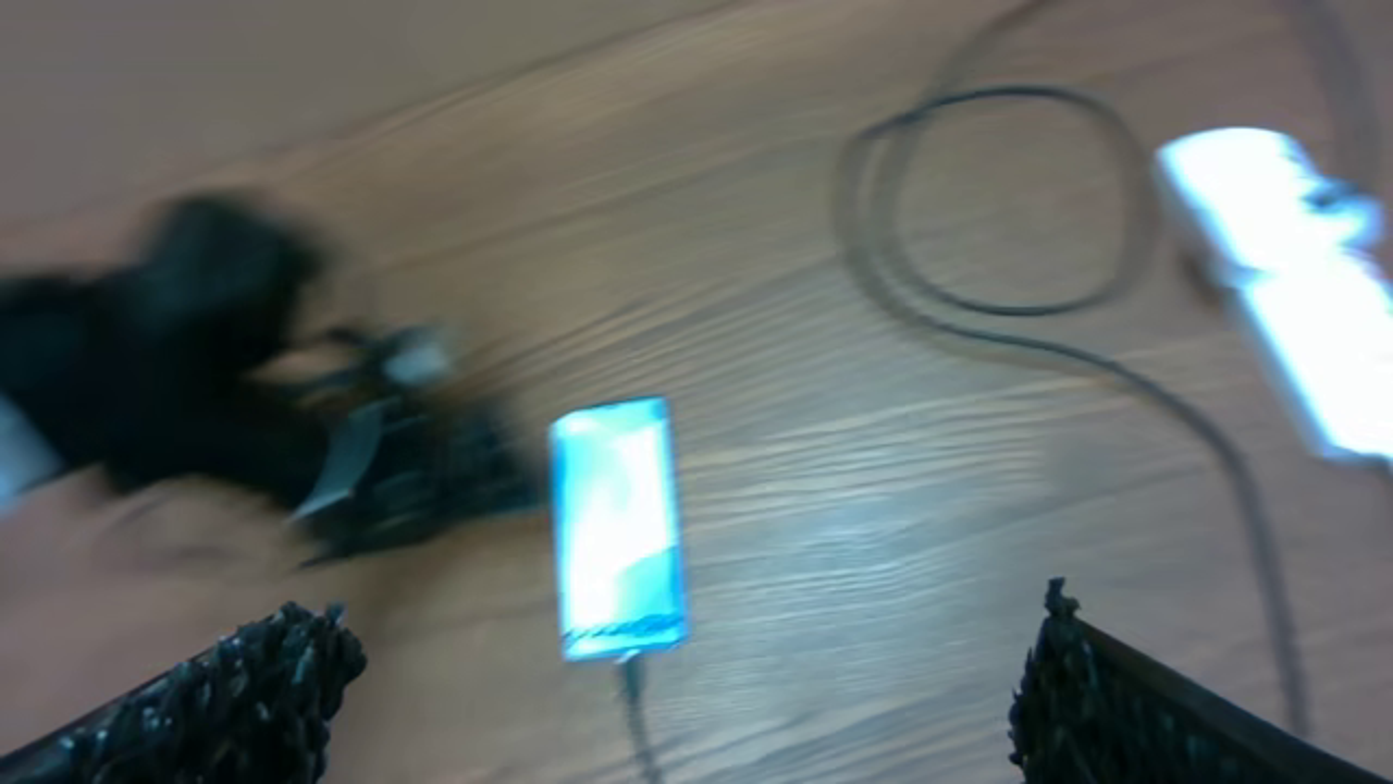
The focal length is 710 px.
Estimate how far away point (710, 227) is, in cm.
51.8
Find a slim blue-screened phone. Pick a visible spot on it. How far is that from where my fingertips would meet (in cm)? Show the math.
Where the fingertips would meet: at (688, 648), depth ≈ 9.5 cm
Slim blue-screened phone: at (621, 597), depth ≈ 44.2 cm
Forward = object depth − fingertip depth = 44.2 − 9.5 = 34.7 cm
Right of the fingertips ≈ -4.3 cm
Down from the fingertips ≈ 9.6 cm
Distance = √(forward² + right² + down²) = √(34.7² + (-4.3)² + 9.6²) = 36.3 cm
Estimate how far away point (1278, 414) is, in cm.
39.5
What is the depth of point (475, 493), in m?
0.375
